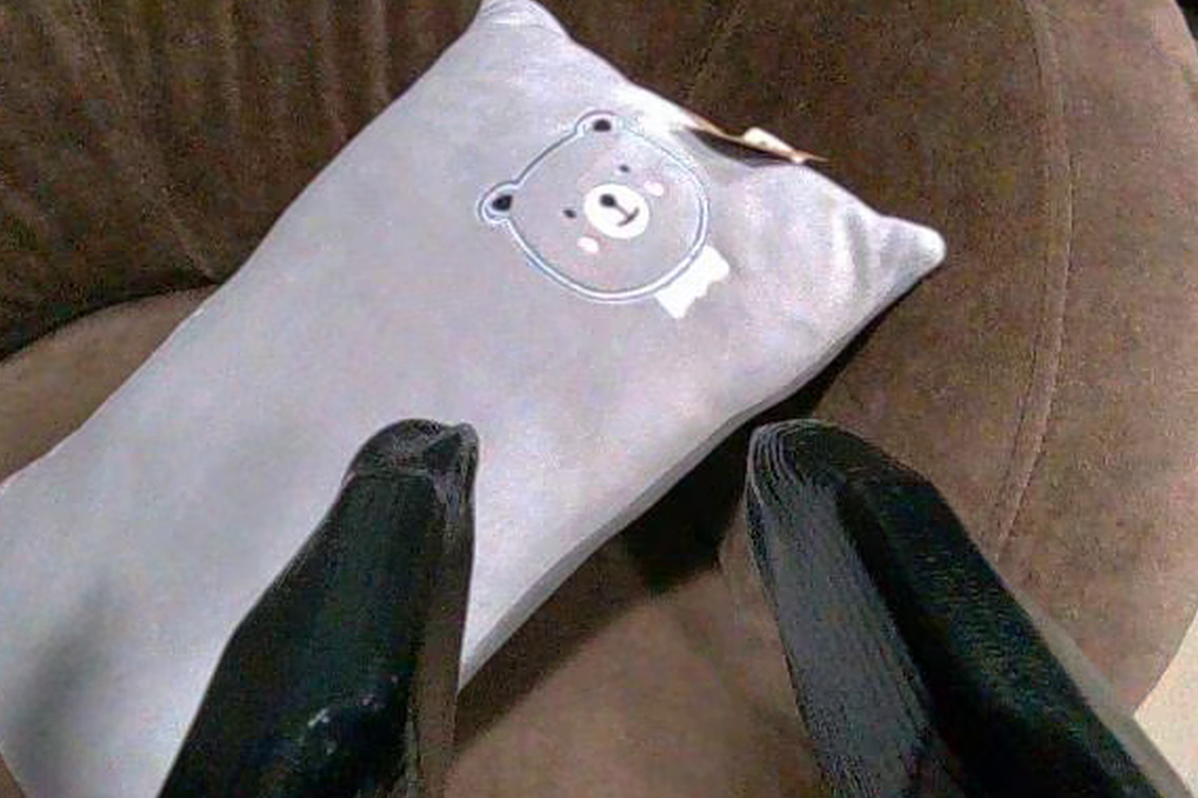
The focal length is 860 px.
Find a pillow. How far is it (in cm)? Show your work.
Position in the image: (535, 260)
Edges: (9, 765), (705, 135)
Size in the image = √((705 − 9)² + (765 − 135)²) = 939 px
Physical size ≈ 39.2 cm
Depth = focal length × physical size ÷ size in the image = 860 × 39.2 ÷ 939 = 35.9 cm
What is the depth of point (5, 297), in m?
0.599
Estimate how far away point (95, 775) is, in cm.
33.3
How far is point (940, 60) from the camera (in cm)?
35.6
